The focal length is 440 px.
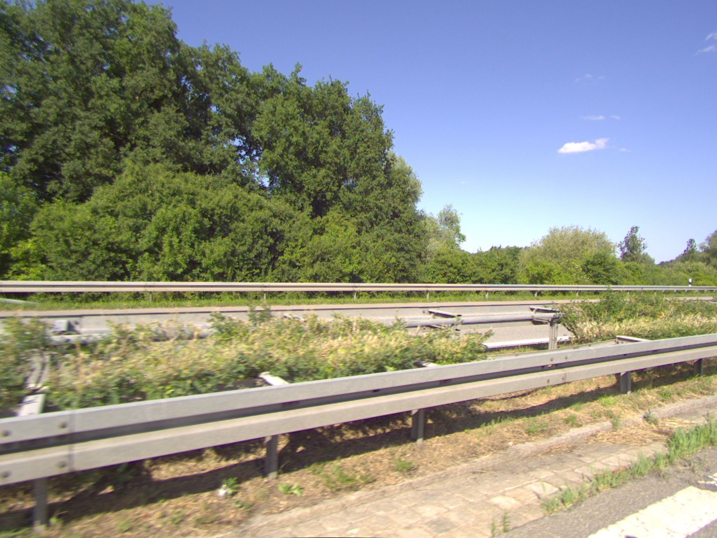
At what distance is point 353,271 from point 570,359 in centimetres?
1649

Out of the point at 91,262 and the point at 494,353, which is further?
the point at 91,262

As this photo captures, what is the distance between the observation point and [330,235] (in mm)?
20185

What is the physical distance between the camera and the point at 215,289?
18472mm

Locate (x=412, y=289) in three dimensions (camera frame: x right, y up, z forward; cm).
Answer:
(281, -105, 2327)

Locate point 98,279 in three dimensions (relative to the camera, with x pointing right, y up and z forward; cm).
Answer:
(-800, -31, 1319)

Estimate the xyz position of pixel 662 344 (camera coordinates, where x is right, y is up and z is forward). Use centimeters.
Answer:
(365, -88, 549)

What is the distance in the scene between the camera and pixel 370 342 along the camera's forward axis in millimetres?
3516

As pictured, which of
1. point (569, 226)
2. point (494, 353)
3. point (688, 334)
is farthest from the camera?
point (569, 226)

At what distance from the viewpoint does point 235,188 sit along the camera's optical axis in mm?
19094

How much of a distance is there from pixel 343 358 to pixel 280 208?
17.5 m

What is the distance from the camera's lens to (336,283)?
1805 centimetres

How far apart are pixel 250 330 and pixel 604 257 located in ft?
135

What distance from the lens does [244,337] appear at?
3556mm

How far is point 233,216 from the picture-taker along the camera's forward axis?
61.4 feet

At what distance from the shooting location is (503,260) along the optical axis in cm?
2854

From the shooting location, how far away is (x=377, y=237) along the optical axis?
73.3ft

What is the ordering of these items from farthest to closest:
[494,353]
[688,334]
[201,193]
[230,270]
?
[230,270]
[201,193]
[688,334]
[494,353]

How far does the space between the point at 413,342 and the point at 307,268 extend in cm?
1509

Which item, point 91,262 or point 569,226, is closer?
point 91,262

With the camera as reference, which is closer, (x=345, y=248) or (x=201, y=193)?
(x=201, y=193)

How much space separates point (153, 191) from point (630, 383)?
17.3 metres

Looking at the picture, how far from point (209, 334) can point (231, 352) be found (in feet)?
2.69
